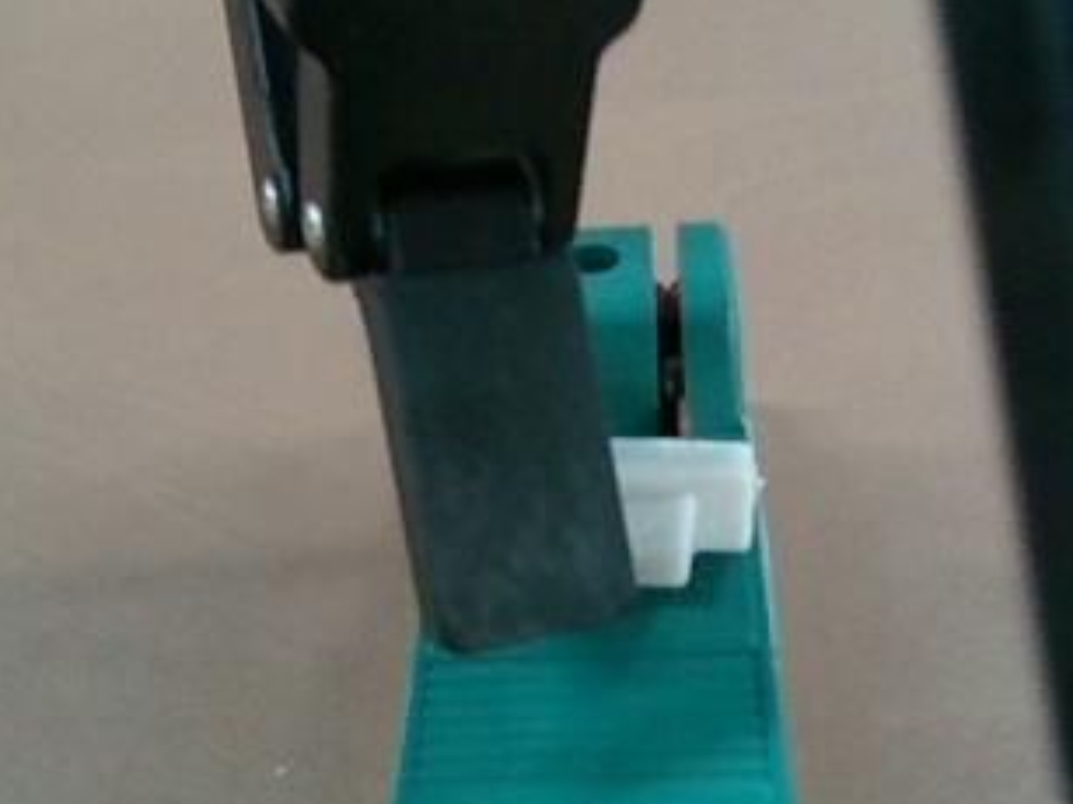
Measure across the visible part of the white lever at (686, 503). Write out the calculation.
Physical span: about 1.8 cm
Edges: (686, 438), (686, 582)
Apparent span = 582 - 438 = 144 px
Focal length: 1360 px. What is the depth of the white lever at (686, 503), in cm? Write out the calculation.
Depth = focal length * physical span / apparent span = 1360 * 1.8 / 144 = 17.0 cm
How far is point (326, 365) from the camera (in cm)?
26.9
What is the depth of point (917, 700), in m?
0.192
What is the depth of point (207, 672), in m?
0.204
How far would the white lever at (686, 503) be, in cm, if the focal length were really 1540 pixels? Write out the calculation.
Depth = focal length * physical span / apparent span = 1540 * 1.8 / 144 = 19.2 cm
